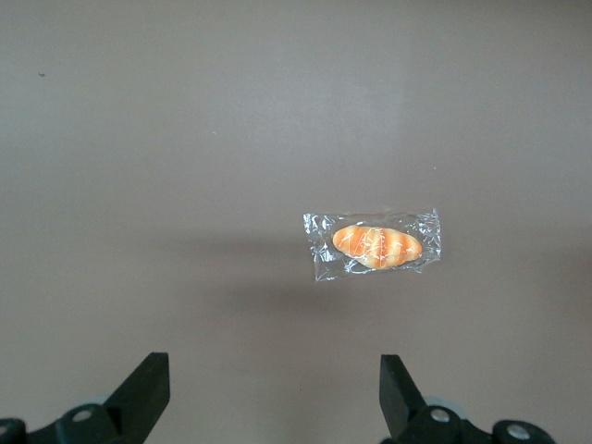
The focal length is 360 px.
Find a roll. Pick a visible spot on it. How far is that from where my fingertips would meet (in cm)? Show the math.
Where the fingertips would meet: at (272, 342), depth: about 16.3 cm
Roll: at (375, 246), depth: about 51.8 cm
Forward = object depth - fingertip depth = 51.8 - 16.3 = 35.5 cm
Right of the fingertips: about 12.2 cm
Down from the fingertips: about -2.4 cm
Total distance = sqrt(forward^2 + right^2 + down^2) = sqrt(35.5^2 + 12.2^2 + (-2.4)^2) = 37.6 cm
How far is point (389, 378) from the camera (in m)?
0.129
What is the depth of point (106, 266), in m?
0.551
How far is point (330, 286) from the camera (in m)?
0.559
